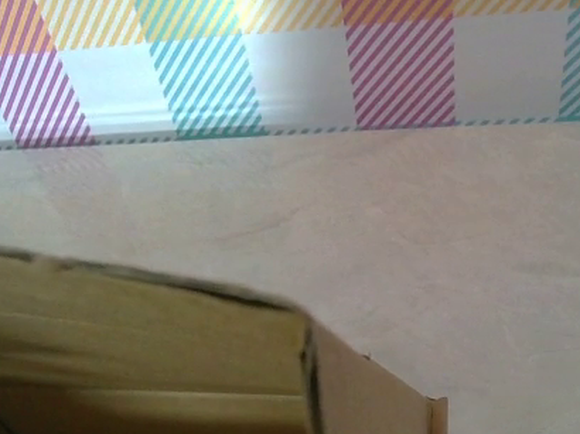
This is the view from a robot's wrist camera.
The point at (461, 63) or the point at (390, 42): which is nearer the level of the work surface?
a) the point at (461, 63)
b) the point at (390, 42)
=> a)
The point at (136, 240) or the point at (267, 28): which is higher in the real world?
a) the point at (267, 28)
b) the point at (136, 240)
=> a)
